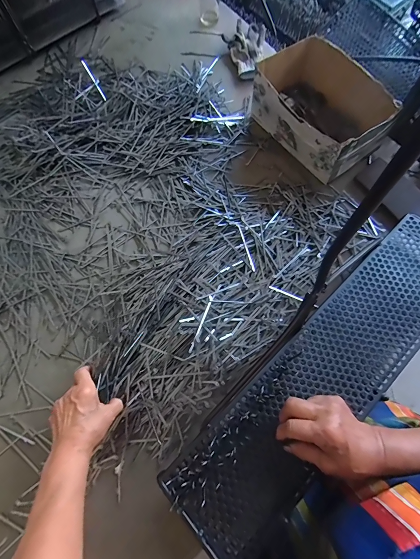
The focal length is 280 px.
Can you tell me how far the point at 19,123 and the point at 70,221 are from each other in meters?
0.305

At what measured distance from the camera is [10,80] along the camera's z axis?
2.499 feet

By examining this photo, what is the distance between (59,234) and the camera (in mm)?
596

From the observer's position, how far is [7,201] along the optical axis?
61.4 cm

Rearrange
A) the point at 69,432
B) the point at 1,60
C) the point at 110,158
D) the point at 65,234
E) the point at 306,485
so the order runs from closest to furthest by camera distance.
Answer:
the point at 69,432 → the point at 306,485 → the point at 65,234 → the point at 110,158 → the point at 1,60

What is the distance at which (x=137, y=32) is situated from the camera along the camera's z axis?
796 mm

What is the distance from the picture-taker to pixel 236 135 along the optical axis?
0.695 metres

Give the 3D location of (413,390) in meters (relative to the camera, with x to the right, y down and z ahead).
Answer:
(0.778, 0.423, 1.063)

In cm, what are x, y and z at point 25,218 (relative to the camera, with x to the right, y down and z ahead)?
(-39.8, -13.2, 60.3)

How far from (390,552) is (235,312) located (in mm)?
333

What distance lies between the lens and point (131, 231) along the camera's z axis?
23.58 inches

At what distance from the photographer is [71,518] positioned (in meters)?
0.301

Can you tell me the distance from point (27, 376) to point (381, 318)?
611 mm

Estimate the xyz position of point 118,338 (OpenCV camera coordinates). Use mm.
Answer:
(-156, 102, 477)

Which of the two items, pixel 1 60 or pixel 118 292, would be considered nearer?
pixel 118 292

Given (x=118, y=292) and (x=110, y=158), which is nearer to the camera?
(x=118, y=292)

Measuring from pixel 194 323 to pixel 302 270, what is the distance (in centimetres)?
24.2

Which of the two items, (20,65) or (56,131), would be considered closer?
(56,131)

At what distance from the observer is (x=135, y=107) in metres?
0.695

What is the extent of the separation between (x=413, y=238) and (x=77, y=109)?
78.4 centimetres

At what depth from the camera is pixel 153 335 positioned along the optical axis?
0.506 m

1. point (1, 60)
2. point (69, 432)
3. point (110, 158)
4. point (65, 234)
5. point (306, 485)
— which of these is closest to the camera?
point (69, 432)

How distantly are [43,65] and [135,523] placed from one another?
109.6cm
